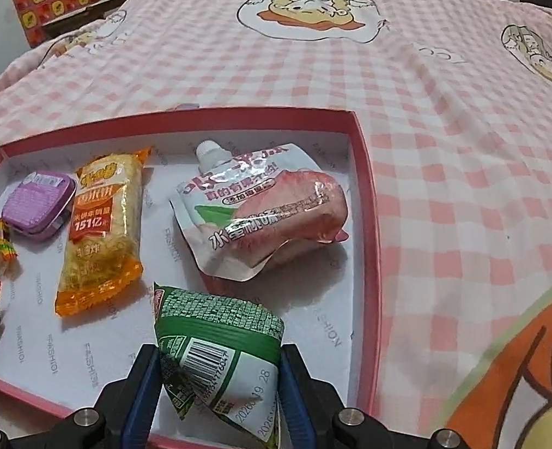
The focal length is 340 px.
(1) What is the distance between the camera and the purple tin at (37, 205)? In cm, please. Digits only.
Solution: 17.4
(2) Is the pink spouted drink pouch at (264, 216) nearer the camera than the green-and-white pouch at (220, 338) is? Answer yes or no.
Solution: No
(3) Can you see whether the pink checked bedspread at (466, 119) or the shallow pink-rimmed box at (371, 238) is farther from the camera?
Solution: pink checked bedspread
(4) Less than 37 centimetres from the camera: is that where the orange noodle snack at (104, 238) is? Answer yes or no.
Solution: Yes
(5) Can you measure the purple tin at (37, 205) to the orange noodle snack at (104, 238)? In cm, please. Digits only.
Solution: 7.3
